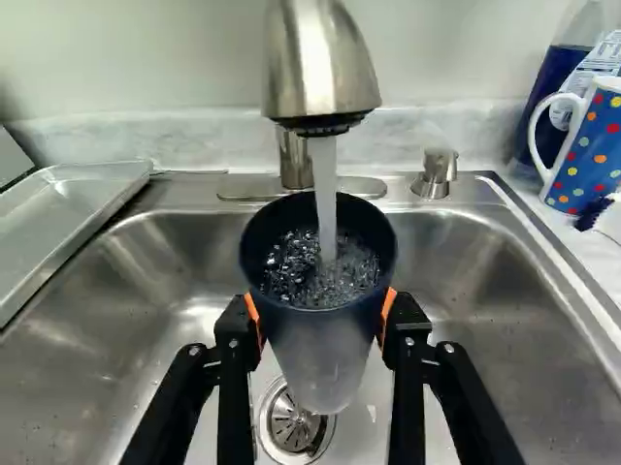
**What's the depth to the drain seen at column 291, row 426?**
329mm

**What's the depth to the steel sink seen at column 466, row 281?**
336mm

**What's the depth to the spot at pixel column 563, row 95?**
245mm

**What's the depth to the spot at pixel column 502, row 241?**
282mm

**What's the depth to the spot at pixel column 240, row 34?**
315mm

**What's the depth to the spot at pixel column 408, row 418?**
88mm

